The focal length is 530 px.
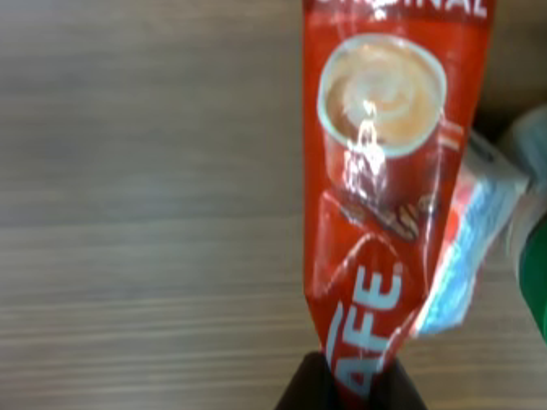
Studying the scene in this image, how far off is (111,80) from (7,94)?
4.1 centimetres

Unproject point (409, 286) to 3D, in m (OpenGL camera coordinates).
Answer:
(0.021, -0.012, -0.077)

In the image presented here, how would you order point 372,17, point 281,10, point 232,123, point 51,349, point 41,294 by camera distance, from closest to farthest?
point 372,17, point 281,10, point 232,123, point 41,294, point 51,349

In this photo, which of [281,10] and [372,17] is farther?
[281,10]

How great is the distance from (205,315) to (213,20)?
15.0 centimetres

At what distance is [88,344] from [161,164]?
4.89 inches

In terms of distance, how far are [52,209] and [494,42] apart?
0.197 meters

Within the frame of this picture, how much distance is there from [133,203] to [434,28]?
19.0 centimetres

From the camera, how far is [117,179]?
0.764 ft

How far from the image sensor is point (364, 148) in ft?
0.249

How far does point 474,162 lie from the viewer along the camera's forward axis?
0.160 meters

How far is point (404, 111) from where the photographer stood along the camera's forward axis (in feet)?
0.239

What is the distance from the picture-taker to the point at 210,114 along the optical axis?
0.211 meters

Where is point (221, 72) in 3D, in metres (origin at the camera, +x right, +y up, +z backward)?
(-0.019, 0.050, -0.200)

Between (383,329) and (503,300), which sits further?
(503,300)

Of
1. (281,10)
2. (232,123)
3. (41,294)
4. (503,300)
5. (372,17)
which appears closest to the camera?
(372,17)

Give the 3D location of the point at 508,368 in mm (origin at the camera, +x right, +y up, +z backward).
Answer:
(132, -92, -282)

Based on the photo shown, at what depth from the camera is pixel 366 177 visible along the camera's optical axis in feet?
0.252

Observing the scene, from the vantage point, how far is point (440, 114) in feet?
0.239

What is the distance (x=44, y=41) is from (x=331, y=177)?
161 mm

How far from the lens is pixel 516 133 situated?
7.23 inches

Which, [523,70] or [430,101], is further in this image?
[523,70]

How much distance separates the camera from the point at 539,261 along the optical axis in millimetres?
148
